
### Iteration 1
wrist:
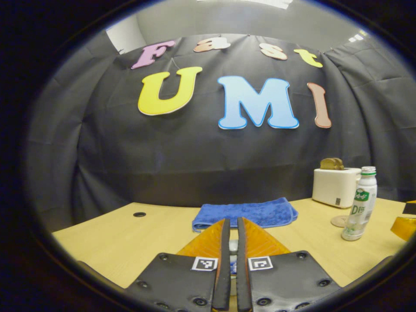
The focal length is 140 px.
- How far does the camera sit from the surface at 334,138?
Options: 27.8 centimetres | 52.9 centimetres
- 52.9 centimetres
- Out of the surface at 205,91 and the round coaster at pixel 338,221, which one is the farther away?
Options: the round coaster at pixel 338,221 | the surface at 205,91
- the surface at 205,91
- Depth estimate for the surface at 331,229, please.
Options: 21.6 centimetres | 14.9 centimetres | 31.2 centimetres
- 21.6 centimetres

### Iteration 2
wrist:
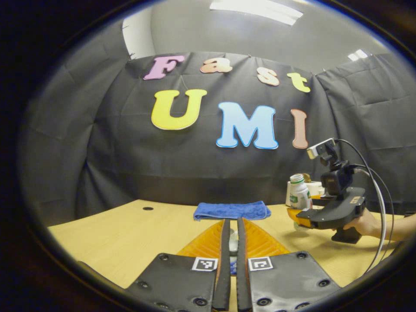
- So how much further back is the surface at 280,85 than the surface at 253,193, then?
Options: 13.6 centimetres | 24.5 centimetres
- 13.6 centimetres
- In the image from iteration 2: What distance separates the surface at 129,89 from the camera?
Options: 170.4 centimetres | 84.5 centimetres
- 84.5 centimetres

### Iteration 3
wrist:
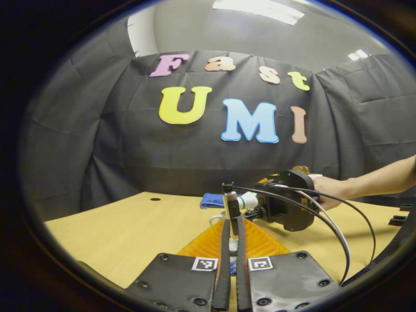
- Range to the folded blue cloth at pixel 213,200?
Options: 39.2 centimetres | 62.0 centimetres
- 62.0 centimetres

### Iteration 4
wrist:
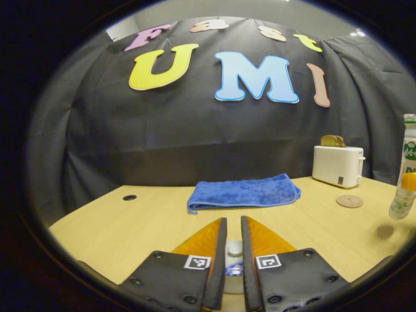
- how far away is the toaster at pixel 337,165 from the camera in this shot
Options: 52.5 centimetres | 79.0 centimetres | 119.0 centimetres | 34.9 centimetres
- 34.9 centimetres
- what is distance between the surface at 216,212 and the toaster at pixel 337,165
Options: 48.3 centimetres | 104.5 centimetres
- 48.3 centimetres
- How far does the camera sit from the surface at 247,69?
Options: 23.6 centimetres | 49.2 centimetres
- 49.2 centimetres

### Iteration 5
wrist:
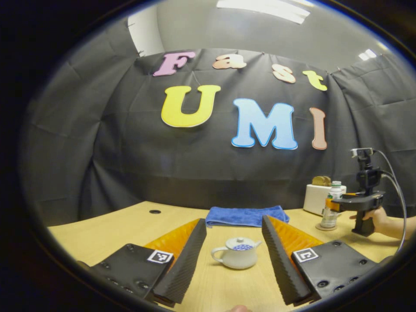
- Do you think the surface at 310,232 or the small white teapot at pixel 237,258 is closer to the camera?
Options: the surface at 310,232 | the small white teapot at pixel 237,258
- the small white teapot at pixel 237,258
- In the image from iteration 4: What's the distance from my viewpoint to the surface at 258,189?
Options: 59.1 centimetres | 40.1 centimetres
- 40.1 centimetres
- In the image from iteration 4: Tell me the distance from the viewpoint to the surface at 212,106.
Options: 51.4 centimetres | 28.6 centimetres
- 51.4 centimetres
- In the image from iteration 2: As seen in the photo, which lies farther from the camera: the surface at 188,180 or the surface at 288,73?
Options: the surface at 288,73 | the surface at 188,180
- the surface at 288,73
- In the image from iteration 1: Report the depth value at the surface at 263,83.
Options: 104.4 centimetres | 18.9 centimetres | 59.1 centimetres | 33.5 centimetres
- 59.1 centimetres
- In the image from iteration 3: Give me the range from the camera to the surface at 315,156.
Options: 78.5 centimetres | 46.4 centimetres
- 78.5 centimetres
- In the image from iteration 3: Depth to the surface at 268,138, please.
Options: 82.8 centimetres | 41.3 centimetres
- 82.8 centimetres
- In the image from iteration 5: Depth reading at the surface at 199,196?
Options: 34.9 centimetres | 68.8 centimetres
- 68.8 centimetres
